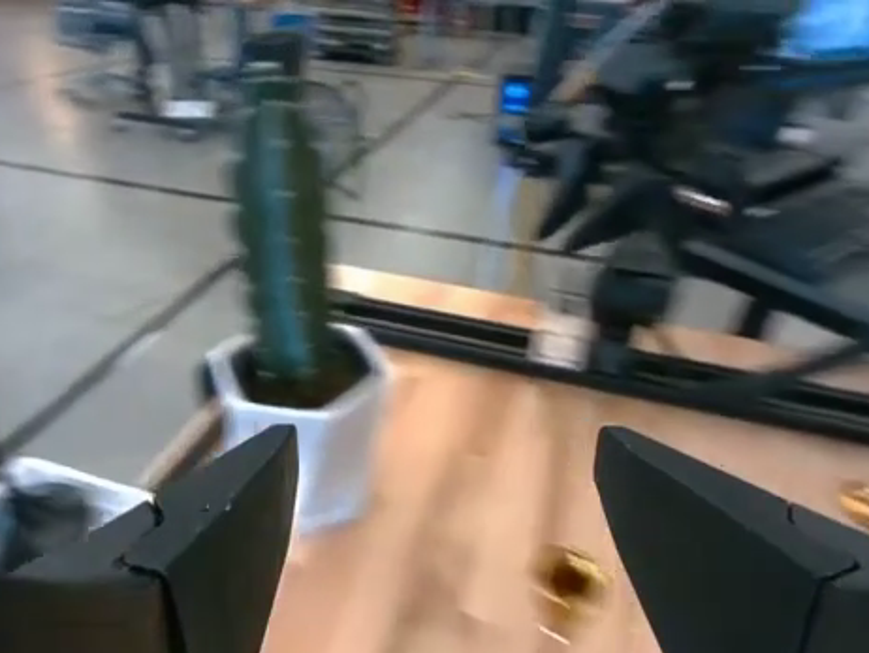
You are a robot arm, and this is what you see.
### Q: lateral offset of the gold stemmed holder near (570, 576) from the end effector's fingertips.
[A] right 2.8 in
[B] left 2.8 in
A

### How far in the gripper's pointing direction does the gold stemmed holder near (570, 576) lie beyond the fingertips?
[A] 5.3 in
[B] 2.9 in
A

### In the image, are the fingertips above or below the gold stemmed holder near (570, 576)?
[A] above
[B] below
A

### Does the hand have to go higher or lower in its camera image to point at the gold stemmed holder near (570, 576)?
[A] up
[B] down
B

